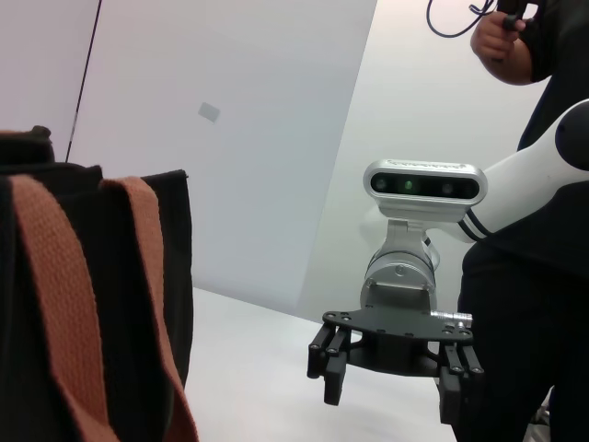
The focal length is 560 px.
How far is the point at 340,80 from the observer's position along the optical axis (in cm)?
87.0

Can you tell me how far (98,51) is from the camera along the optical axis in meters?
0.884

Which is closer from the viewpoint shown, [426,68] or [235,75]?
[235,75]

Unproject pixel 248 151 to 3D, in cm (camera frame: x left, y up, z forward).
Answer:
(6.4, 11.5, 89.1)

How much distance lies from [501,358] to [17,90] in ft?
2.720

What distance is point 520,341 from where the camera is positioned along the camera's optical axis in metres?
0.906

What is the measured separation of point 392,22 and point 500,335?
1006 millimetres

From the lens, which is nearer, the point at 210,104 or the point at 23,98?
the point at 23,98

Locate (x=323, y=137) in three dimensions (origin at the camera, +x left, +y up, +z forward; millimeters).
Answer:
(-55, 136, 883)

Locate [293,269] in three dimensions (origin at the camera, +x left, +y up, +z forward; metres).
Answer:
(-0.008, -0.075, 0.913)

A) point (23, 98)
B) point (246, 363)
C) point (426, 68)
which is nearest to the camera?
point (246, 363)

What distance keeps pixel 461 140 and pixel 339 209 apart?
15.84 inches

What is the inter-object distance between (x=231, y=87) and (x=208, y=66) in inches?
1.85

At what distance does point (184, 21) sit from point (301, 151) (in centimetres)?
26.8

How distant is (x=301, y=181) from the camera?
2.933ft

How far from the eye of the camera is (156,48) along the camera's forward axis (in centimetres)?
87.8

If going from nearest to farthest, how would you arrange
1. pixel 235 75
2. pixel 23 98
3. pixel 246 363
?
pixel 246 363, pixel 23 98, pixel 235 75

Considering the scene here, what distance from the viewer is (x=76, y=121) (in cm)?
89.5

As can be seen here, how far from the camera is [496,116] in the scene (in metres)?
1.613

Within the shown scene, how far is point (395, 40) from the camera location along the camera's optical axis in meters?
1.597

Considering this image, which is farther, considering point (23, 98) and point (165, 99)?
point (165, 99)

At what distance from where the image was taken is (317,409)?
1.888 ft

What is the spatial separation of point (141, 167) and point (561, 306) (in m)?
0.688
